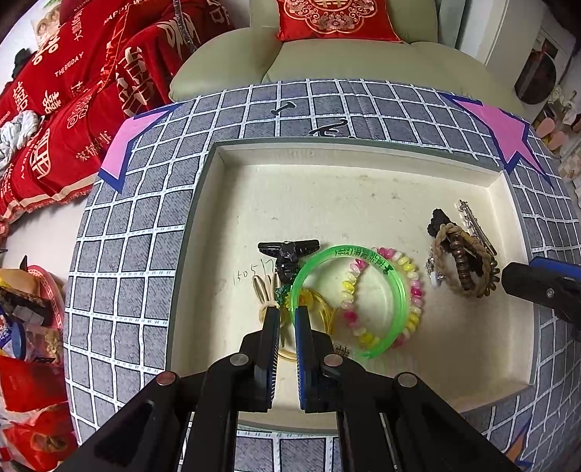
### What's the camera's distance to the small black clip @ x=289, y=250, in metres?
0.163 metres.

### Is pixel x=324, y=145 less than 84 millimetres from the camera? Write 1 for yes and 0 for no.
0

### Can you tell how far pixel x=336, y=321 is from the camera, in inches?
6.1 inches.

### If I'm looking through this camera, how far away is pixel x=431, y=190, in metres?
0.194 metres.

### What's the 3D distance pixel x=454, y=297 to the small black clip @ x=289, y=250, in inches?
5.4 inches.

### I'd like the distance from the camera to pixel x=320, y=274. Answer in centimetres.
16.9 centimetres.

